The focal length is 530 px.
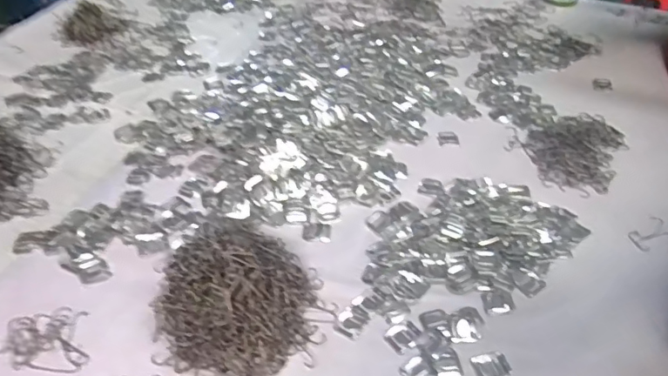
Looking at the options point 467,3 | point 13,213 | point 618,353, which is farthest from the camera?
point 467,3

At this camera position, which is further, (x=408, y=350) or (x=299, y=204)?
(x=299, y=204)

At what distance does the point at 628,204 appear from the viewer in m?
0.706

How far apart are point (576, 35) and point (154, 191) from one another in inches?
33.90

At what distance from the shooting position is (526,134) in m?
0.826

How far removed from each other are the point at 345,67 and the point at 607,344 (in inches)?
24.18

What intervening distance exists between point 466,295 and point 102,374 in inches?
15.59

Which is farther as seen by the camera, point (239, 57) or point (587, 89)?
point (239, 57)

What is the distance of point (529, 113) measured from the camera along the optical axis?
2.826 ft

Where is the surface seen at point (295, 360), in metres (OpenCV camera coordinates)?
(-0.039, 0.180, 0.544)

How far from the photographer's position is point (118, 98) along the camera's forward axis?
0.913 metres

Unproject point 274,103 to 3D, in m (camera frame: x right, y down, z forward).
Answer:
(-0.086, -0.126, 0.810)

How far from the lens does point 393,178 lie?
748 millimetres

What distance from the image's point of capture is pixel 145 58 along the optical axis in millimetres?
1002

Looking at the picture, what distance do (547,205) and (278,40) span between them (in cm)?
61.2

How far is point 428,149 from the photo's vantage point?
80.8 cm

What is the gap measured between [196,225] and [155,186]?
0.353 feet

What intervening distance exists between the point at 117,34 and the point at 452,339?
34.04 inches

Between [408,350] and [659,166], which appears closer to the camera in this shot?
[408,350]

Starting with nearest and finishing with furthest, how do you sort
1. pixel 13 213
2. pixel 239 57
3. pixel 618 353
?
pixel 618 353
pixel 13 213
pixel 239 57

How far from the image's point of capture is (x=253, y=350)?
0.537 metres

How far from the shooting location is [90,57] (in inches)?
39.41

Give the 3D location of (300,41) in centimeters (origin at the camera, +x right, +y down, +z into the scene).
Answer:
(-6.2, -27.8, 103.6)
